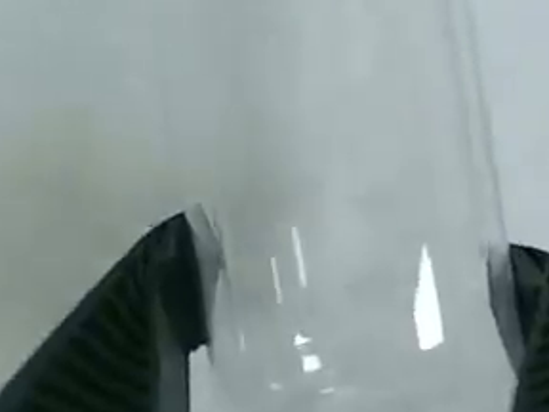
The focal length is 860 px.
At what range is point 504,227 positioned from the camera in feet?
0.571

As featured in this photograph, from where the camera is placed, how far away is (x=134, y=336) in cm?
10.6

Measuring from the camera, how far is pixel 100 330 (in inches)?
4.16

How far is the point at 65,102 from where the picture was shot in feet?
0.486

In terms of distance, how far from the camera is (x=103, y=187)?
152mm

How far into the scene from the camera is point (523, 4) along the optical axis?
169 mm

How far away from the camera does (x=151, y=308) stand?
0.362 ft

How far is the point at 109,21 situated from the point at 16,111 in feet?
0.070

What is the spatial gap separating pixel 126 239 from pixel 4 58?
37 mm

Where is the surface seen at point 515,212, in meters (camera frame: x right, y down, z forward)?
(0.050, 0.002, 0.175)

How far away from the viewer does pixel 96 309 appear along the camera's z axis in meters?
0.108

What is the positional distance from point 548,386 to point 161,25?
0.090 metres

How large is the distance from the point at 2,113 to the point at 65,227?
22mm

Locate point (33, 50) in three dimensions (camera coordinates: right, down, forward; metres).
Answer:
(-0.040, -0.026, 0.145)

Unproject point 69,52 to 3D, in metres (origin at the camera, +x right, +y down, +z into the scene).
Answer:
(-0.034, -0.026, 0.147)

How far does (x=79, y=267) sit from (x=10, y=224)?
1.4 centimetres

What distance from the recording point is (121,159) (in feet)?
0.499
